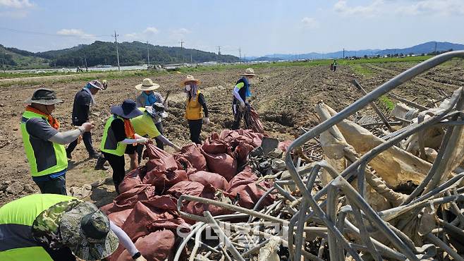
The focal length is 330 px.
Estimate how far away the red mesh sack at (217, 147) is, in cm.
410.9
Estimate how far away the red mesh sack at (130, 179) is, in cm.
342.2
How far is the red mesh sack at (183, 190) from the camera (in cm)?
318.4
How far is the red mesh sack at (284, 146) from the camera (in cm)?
446.9
